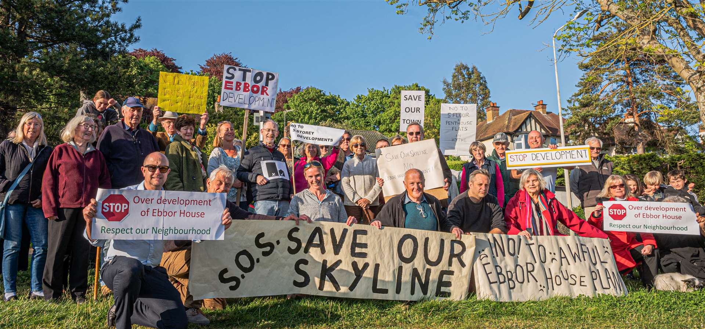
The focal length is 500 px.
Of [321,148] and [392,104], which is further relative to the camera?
[392,104]

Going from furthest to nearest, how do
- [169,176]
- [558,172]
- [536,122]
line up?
1. [536,122]
2. [558,172]
3. [169,176]

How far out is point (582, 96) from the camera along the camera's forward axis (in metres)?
39.1

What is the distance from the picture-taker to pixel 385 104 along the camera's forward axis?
6662cm

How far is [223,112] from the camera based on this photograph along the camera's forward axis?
30.0 metres

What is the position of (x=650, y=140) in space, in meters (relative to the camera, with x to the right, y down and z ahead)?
(22.15, -1.75, 37.38)

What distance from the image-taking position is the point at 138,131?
6422 millimetres

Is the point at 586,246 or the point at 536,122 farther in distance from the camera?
the point at 536,122

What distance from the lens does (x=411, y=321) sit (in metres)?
4.97

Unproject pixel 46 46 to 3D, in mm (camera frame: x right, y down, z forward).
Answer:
(-11218, -4302, 18406)

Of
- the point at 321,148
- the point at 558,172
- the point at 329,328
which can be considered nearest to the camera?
the point at 329,328

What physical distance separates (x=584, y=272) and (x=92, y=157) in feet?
19.8

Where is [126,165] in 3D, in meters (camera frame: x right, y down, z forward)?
(-2.77, 0.01, 6.15)

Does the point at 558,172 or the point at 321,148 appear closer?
the point at 321,148

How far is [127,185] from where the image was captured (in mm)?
6125

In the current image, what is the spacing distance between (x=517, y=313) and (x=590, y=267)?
5.46 ft

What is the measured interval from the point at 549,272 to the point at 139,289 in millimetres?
4677

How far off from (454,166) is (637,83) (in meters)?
13.6

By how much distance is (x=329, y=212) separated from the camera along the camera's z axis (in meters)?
6.14

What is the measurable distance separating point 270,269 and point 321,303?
2.10ft

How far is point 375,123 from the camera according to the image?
66.5 meters

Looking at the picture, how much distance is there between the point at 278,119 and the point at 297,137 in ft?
167

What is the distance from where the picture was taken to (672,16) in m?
10.4
